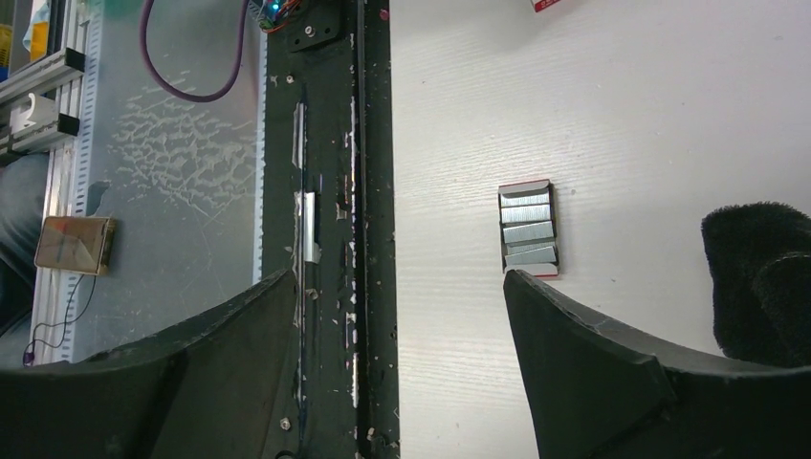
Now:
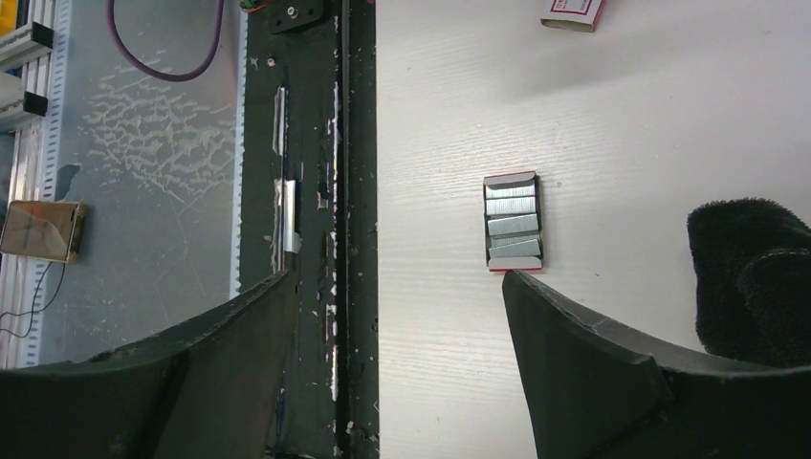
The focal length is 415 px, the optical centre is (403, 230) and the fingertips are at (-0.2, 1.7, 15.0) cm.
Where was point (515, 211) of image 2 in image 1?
[531, 218]
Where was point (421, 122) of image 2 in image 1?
[436, 134]
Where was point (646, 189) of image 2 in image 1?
[660, 195]
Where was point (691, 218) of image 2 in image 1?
[705, 223]
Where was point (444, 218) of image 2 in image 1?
[460, 227]
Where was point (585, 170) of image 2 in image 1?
[599, 177]
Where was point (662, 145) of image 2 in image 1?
[674, 151]
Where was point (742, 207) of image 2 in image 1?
[756, 211]
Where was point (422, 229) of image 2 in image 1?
[438, 238]
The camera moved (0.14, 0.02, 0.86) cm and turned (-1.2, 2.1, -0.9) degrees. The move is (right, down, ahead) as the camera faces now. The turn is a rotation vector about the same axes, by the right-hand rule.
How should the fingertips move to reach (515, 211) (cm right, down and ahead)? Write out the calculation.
Same point in image 1: (531, 218)
Lens distortion: small
With the camera's turn undone = (531, 218) rotated by (1.2, -2.1, 0.9) degrees = (515, 211)
Parallax in x = 515 − 515 = 0 px, too small to triangulate
Depth ≈ 30.9 cm
Right of the camera = (x − centre x) × depth / focal length = (515 − 403) × 30.9 / 415 = 8.3 cm
Down from the camera = (y − centre y) × depth / focal length = (211 − 230) × 30.9 / 415 = -1.4 cm
Offset = (right, down, depth) − fingertips = (8.3, -1.4, 30.9) − (-0.2, 1.7, 15.0) = (8.5, -3.1, 15.9) cm
Between the fingers? no
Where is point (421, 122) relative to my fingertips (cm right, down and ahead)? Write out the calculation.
Same point in image 1: (436, 134)
Lens distortion: small
With the camera's turn undone = (436, 134) rotated by (1.2, -2.1, 0.9) degrees = (422, 125)
Parallax in y = 125 − 122 = 3 px, too small to triangulate
Depth ≈ 35.5 cm
Right of the camera = (x − centre x) × depth / focal length = (421 − 403) × 35.5 / 415 = 1.5 cm
Down from the camera = (y − centre y) × depth / focal length = (122 − 230) × 35.5 / 415 = -9.2 cm
Offset = (right, down, depth) − fingertips = (1.5, -9.2, 35.5) − (-0.2, 1.7, 15.0) = (1.7, -10.9, 20.5) cm
Between the fingers? no
